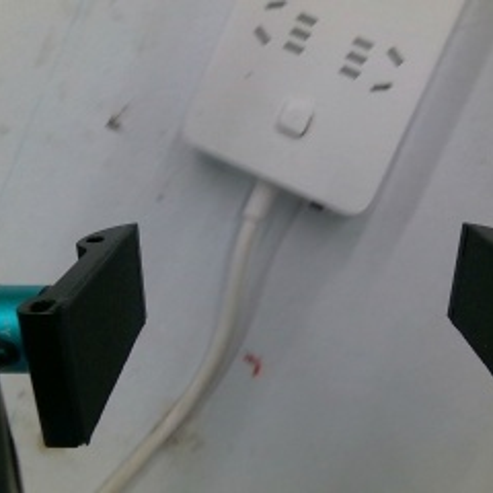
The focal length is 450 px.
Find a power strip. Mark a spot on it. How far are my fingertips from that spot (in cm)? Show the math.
Where the fingertips would meet: at (297, 276), depth ≈ 11.4 cm
Power strip: at (317, 77), depth ≈ 18.5 cm
Forward = object depth − fingertip depth = 18.5 − 11.4 = 7.1 cm
Right of the fingertips ≈ 1.5 cm
Down from the fingertips ≈ -7.8 cm
Straight-line distance = √(forward² + right² + down²) = √(7.1² + 1.5² + (-7.8)²) = 10.7 cm
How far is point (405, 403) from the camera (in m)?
0.216
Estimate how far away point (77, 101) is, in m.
0.222
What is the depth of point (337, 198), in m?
0.185
